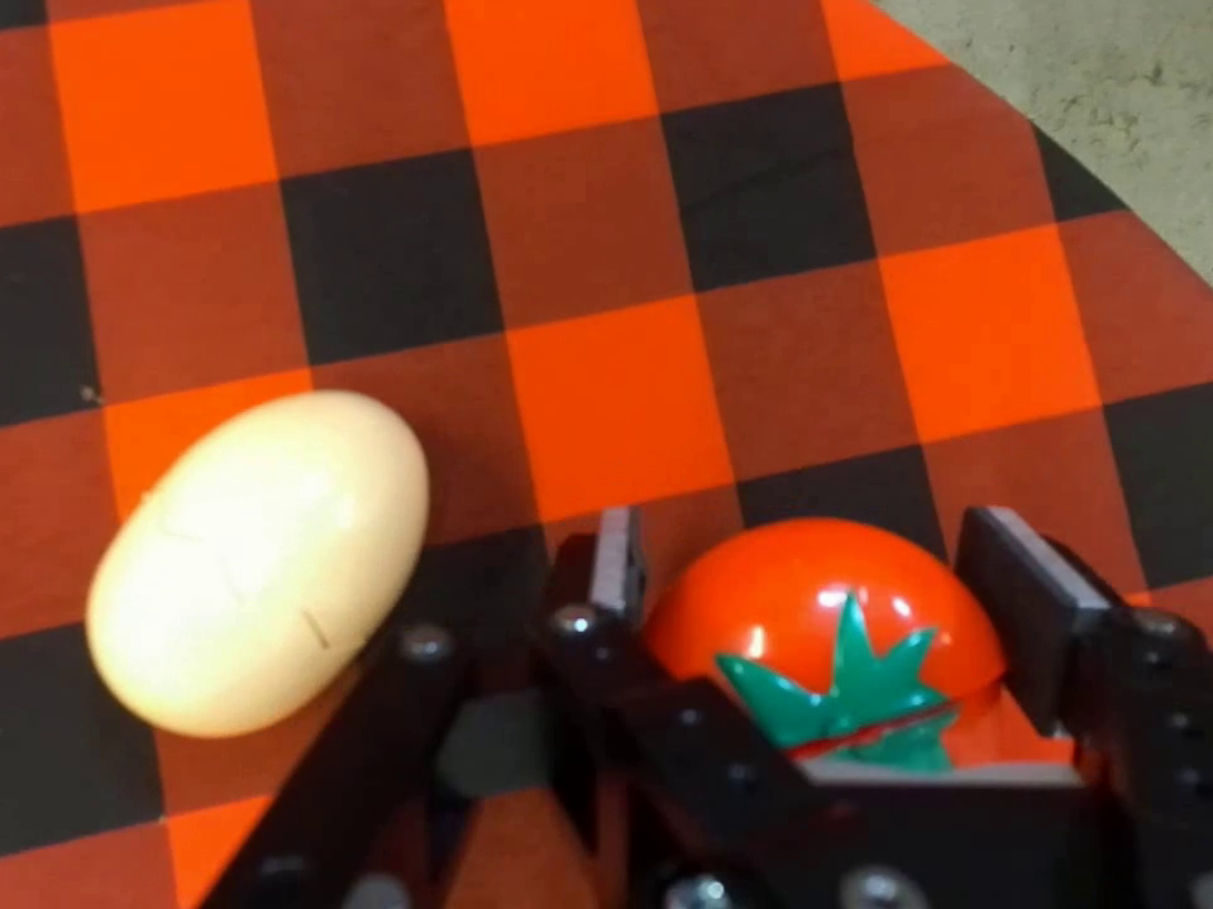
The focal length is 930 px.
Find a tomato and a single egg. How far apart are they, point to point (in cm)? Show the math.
Tomato: pixel (829, 596), depth ≈ 14.1 cm
Single egg: pixel (259, 570), depth ≈ 15.0 cm
Offset across the image ≈ 9.0 cm
Depth offset = 15.0 − 14.1 = 0.9 cm
Distance = √(offset across the image² + depth offset²) = √(9.0² + 0.9²) = 9.0 cm
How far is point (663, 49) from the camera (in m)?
0.203
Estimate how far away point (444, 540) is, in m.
0.190
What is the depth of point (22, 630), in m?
0.184
